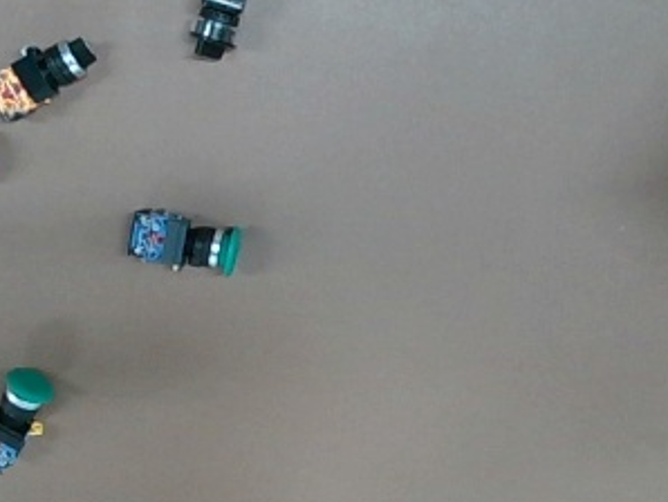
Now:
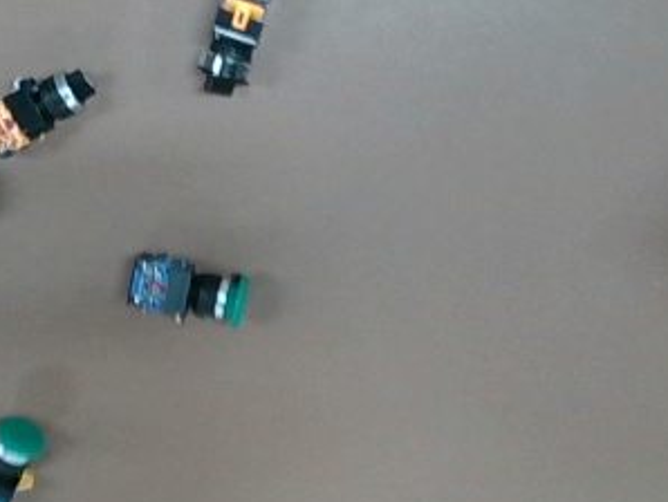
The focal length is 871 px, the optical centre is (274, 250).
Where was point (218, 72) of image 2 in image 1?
[208, 36]
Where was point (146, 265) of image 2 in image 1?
[145, 218]
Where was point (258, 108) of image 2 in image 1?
[246, 71]
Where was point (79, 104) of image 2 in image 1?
[82, 70]
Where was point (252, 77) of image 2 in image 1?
[239, 41]
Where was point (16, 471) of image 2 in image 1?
[27, 418]
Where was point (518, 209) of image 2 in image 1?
[490, 161]
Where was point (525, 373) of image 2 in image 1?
[502, 317]
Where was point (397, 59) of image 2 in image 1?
[373, 23]
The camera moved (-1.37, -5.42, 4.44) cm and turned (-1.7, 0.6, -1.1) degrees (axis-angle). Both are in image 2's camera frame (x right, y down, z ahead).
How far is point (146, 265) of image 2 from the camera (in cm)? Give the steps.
Match in image 1: (145, 218)
Lens distortion: small
Without the rotation = (145, 218) rotated by (1.7, -0.6, 1.1) degrees = (136, 189)
Parallax in y = 189 - 265 = -76 px
Pixels from centre = 189 - 250 = -61 px
Depth = (focal length * move down - pixels from centre * move ahead) / parallax = (871 * (-5.42) - (-61) * 4.44) / (-76) = (-4720.82 - (-270.84)) / (-76) = -4449.98 / (-76) = 58.6 cm
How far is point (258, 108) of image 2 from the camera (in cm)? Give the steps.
Match in image 1: (246, 71)
Lens distortion: small
Without the rotation = (246, 71) rotated by (1.7, -0.6, 1.1) degrees = (240, 43)
Parallax in y = 43 - 108 = -65 px
Pixels from centre = 43 - 250 = -207 px
Depth = (focal length * move down - pixels from centre * move ahead) / parallax = (871 * (-5.42) - (-207) * 4.44) / (-65) = (-4720.82 - (-919.08)) / (-65) = -3801.74 / (-65) = 58.5 cm
